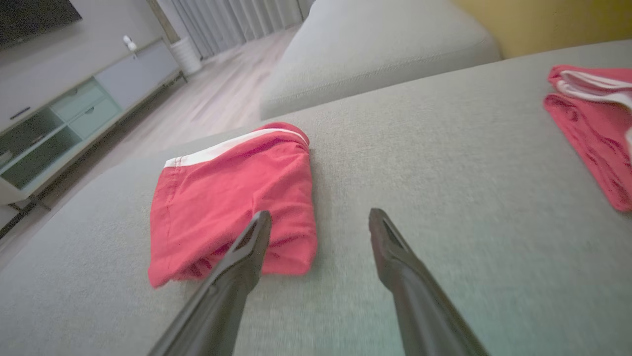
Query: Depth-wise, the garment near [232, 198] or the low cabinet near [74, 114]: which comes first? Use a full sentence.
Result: Of the garment near [232, 198] and the low cabinet near [74, 114], the lower depth value goes to the garment.
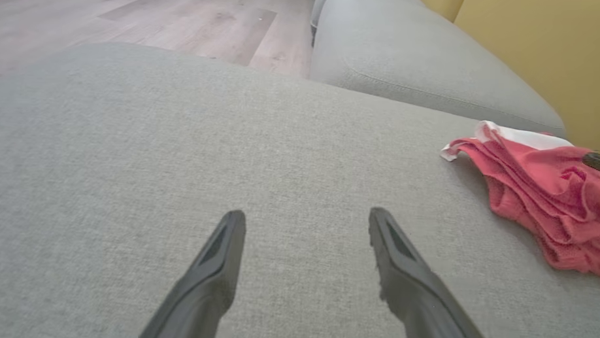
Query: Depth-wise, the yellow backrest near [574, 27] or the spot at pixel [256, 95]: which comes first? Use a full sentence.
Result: Of the yellow backrest near [574, 27] and the spot at pixel [256, 95], the lower depth value goes to the spot at pixel [256, 95].
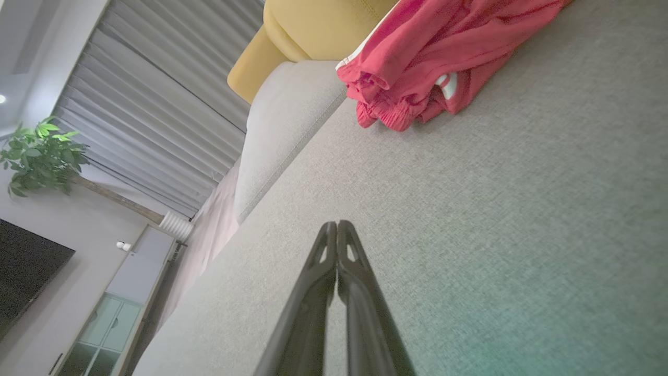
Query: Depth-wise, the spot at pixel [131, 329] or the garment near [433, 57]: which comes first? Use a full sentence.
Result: Of the spot at pixel [131, 329] and the garment near [433, 57], the lower depth value goes to the garment near [433, 57].
